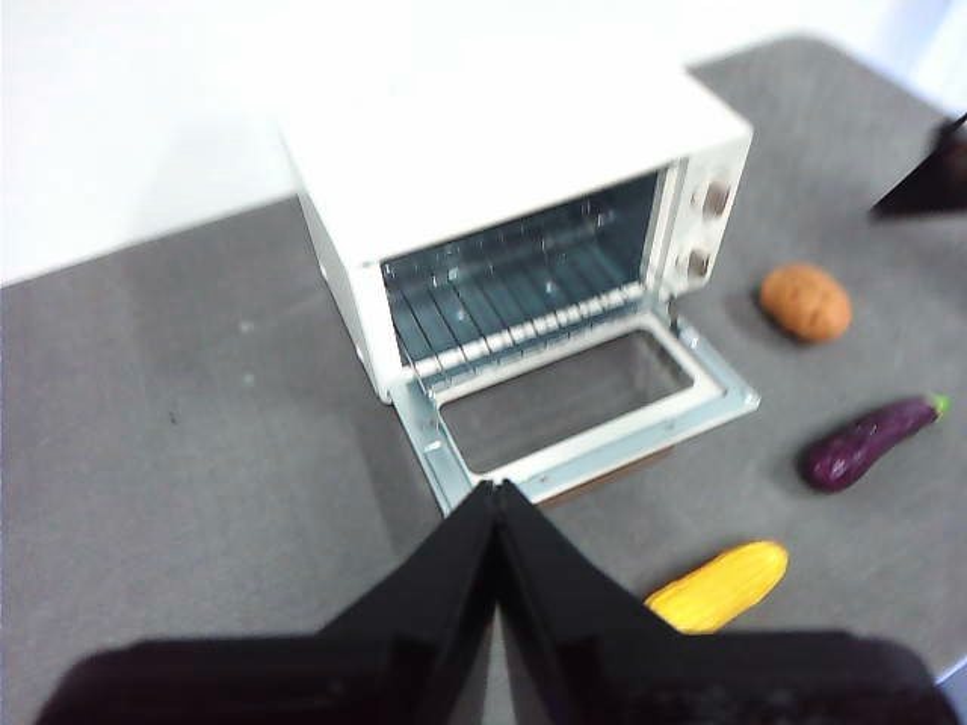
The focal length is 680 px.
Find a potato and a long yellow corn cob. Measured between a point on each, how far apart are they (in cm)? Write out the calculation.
Potato: at (801, 295), depth: about 66.3 cm
Long yellow corn cob: at (700, 603), depth: about 49.6 cm
Offset in the image plane: about 28.0 cm
Depth offset = 66.3 - 49.6 = 16.7 cm
Distance = sqrt(offset in the image plane^2 + depth offset^2) = sqrt(28.0^2 + 16.7^2) = 32.6 cm
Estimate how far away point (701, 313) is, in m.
0.721
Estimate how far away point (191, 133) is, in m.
0.760
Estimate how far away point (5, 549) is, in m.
0.576
